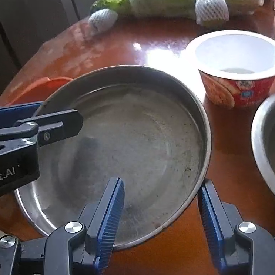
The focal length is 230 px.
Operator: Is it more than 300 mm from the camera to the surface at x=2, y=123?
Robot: no
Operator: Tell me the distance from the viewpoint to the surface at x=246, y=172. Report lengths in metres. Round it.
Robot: 0.18 m
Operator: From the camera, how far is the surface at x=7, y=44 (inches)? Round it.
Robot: 42 in
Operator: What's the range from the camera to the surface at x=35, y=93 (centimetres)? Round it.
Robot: 30 cm
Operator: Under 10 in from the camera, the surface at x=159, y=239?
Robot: yes
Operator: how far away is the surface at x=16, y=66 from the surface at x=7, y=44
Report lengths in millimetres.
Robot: 156 mm
